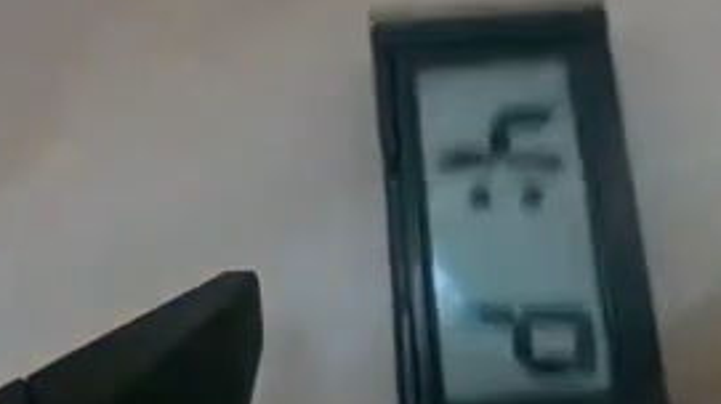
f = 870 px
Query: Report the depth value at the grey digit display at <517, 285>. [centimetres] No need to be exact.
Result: 11 cm.
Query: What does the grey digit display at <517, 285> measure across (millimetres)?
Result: 20 mm wide.
